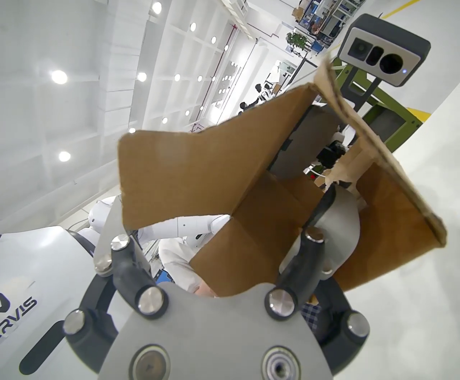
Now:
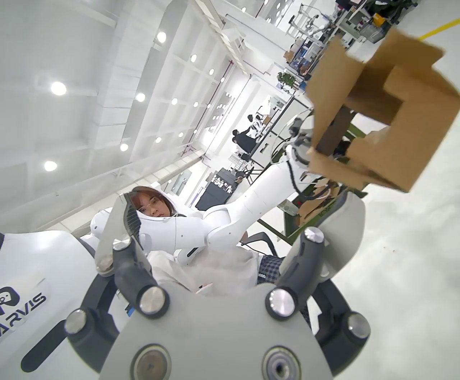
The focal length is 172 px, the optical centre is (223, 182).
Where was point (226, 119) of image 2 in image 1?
[233, 91]
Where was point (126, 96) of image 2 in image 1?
[128, 78]
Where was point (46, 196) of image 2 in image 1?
[65, 185]
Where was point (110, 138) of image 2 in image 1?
[117, 122]
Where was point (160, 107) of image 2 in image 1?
[164, 85]
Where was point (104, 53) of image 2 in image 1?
[99, 33]
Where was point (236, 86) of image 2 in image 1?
[242, 54]
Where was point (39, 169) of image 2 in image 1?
[55, 160]
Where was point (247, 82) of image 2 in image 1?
[253, 48]
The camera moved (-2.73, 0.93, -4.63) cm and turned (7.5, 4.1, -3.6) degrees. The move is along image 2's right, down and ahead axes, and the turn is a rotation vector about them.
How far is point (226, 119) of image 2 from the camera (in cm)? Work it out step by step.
Match in image 1: (233, 91)
Lens distortion: small
Without the rotation = (233, 91) rotated by (-7.5, -4.1, 3.6) degrees = (225, 119)
Parallax in x = 225 - 226 = -1 px, too small to triangulate
Estimated depth ≈ 616.1 cm
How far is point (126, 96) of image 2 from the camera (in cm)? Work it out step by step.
Match in image 1: (128, 78)
Lens distortion: small
Without the rotation = (128, 78) rotated by (-7.5, -4.1, 3.6) degrees = (125, 97)
Parallax in x = 125 - 126 = -1 px, too small to triangulate
Estimated depth ≈ 379.4 cm
